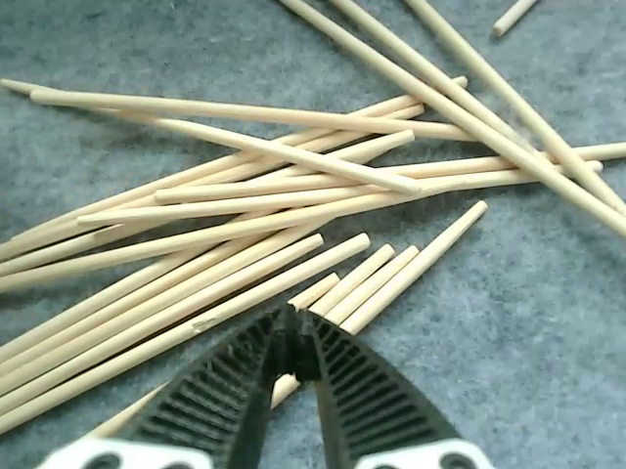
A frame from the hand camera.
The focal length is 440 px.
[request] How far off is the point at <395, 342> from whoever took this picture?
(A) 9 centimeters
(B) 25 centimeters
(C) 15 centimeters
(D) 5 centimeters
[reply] (C) 15 centimeters
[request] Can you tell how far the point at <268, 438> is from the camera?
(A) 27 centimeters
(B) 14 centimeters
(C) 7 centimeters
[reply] (B) 14 centimeters
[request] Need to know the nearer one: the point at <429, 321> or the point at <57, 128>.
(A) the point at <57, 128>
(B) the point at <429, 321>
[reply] (B) the point at <429, 321>
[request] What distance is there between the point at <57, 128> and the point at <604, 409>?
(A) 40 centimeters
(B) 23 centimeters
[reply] (B) 23 centimeters
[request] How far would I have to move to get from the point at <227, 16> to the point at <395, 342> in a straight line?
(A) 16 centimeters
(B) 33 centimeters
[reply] (A) 16 centimeters
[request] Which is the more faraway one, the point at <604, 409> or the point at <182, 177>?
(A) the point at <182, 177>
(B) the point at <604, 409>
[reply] (A) the point at <182, 177>
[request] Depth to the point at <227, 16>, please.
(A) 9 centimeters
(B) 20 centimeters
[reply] (B) 20 centimeters
